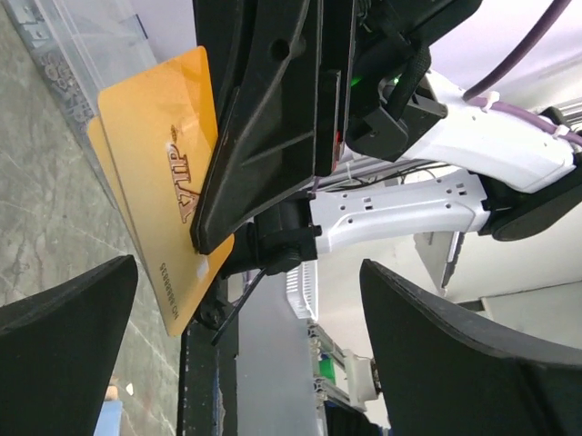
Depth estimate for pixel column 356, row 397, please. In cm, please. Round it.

It's 108 centimetres away.

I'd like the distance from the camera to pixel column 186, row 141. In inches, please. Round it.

5 inches, roughly.

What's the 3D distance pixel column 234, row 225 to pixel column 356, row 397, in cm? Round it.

Close to 106 centimetres.

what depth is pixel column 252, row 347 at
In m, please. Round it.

Depth: 0.58 metres.

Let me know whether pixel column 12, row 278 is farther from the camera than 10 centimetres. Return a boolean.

true

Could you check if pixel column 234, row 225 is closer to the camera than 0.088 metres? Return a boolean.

false

